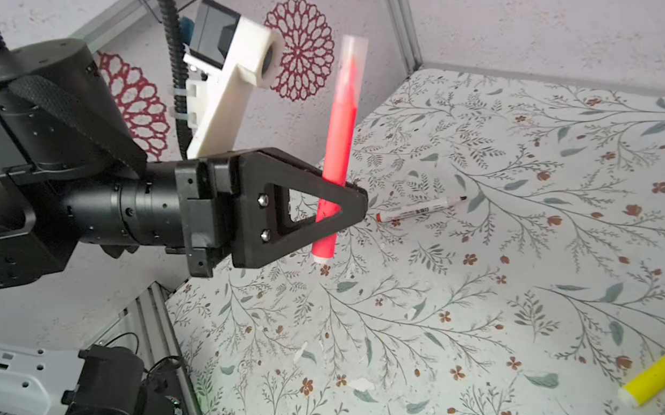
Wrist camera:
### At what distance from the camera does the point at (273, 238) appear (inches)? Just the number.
9.0

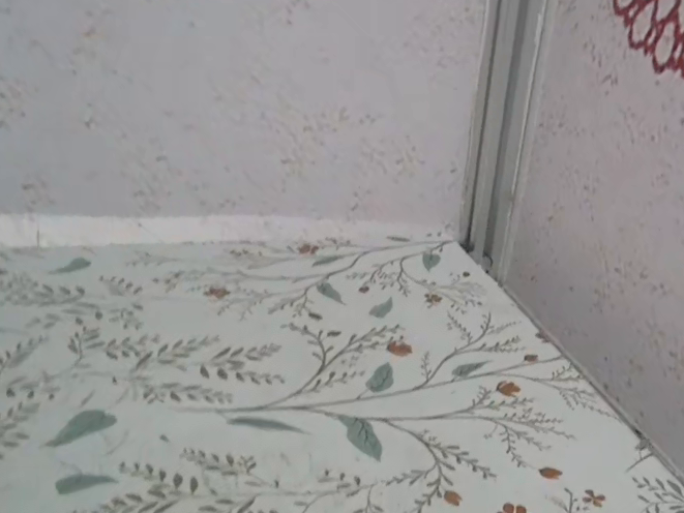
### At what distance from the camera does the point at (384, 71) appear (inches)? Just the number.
23.5

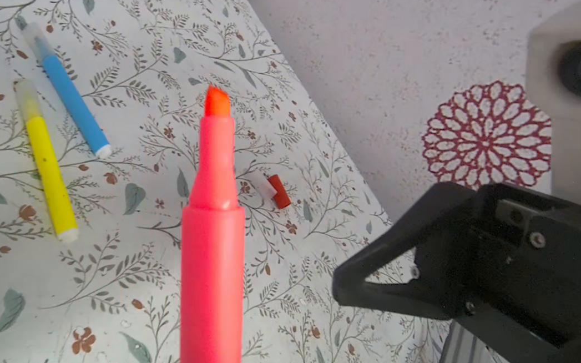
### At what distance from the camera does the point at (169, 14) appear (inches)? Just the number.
19.5

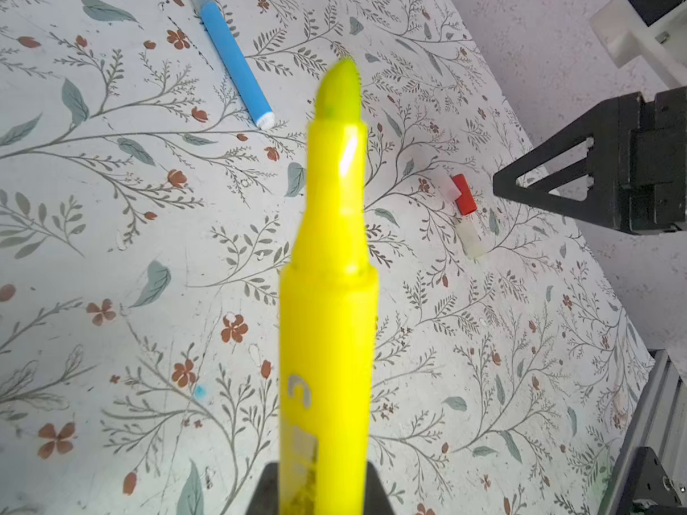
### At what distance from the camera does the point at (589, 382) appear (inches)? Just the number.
17.1

